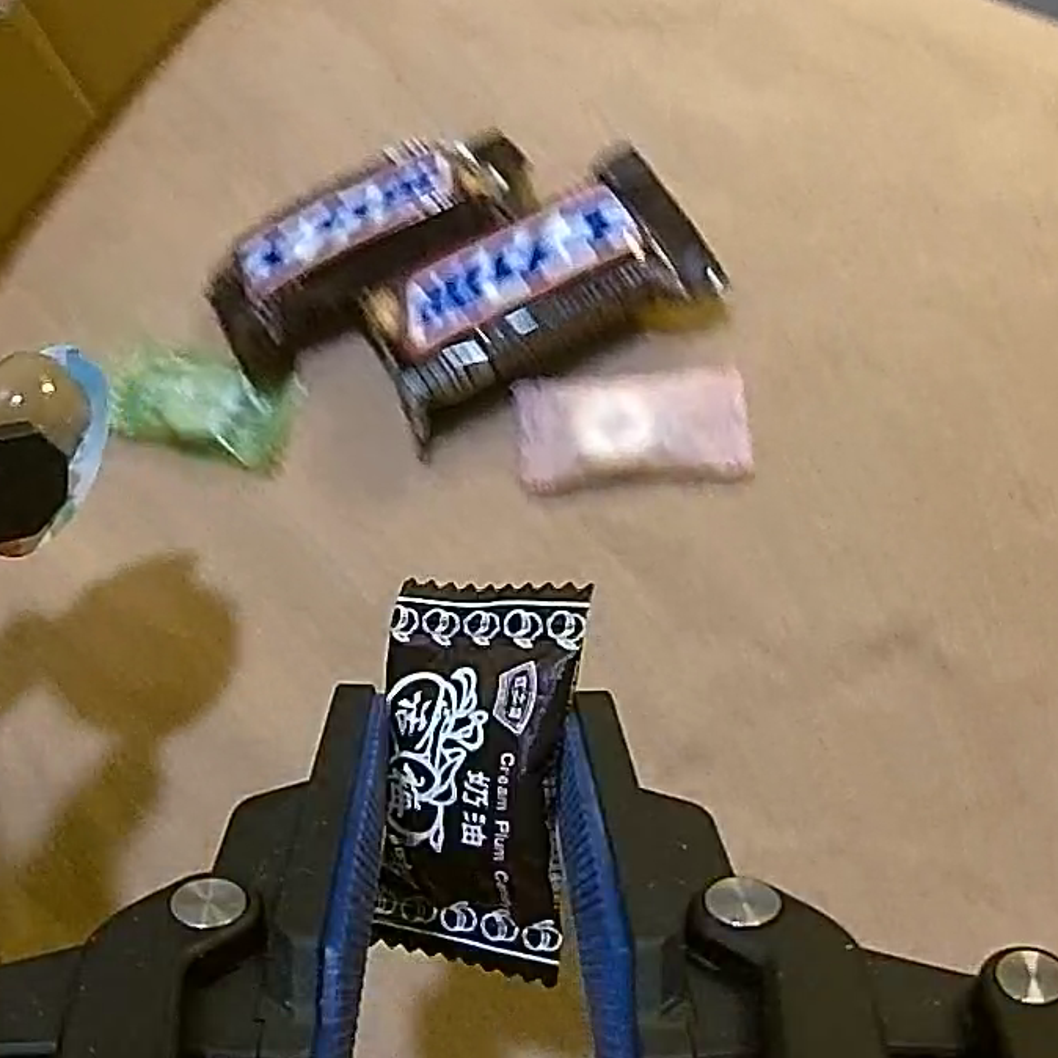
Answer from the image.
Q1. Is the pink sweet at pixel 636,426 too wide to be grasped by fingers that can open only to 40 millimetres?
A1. nope

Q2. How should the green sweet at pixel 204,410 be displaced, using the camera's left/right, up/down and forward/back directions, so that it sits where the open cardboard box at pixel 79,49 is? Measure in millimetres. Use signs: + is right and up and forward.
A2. -50, +106, +25

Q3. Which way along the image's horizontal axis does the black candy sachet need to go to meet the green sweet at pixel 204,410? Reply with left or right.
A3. left

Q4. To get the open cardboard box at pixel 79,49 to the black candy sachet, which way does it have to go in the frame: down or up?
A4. down

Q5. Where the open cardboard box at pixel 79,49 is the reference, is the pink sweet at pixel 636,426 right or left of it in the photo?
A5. right

